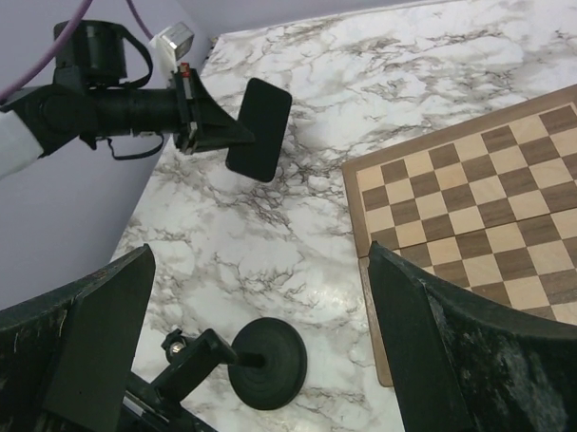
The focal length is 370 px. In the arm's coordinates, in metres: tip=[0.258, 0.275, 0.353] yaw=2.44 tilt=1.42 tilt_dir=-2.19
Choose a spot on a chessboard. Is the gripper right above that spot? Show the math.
Chessboard: pixel (472, 199)
Spot straight below the gripper: (418, 359)
Offset right in the image ~ 0.096 m
Offset up in the image ~ 0.157 m
Image right, in the arm's axes = (cos(yaw), sin(yaw)) = (cos(2.44), sin(2.44)) = (-0.764, 0.645)
Image up, in the arm's axes = (-sin(yaw), cos(yaw)) = (-0.645, -0.764)
Move = offset right * image right + offset up * image up = 0.096 * (-0.764, 0.645) + 0.157 * (-0.645, -0.764) = (-0.175, -0.058) m
New position = tip + move = (0.258, 0.275) + (-0.175, -0.058) = (0.083, 0.217) m
Distance to move = sqrt((-0.175)**2 + (-0.058)**2) = 0.184 m
Lined up (within 0.02 m)? 0.184 >= 0.02, so no
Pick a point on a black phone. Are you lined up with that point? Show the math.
Black phone: pixel (265, 105)
Spot straight below the gripper: (418, 359)
Offset right in the image ~ -0.123 m
Offset up in the image ~ 0.335 m
Image right, in the arm's axes = (cos(yaw), sin(yaw)) = (cos(2.44), sin(2.44)) = (-0.764, 0.645)
Image up, in the arm's axes = (-sin(yaw), cos(yaw)) = (-0.645, -0.764)
Move = offset right * image right + offset up * image up = -0.123 * (-0.764, 0.645) + 0.335 * (-0.645, -0.764) = (-0.122, -0.335) m
New position = tip + move = (0.258, 0.275) + (-0.122, -0.335) = (0.136, -0.060) m
Distance to move = sqrt((-0.122)**2 + (-0.335)**2) = 0.357 m
Lined up (within 0.02 m)? 0.357 >= 0.02, so no
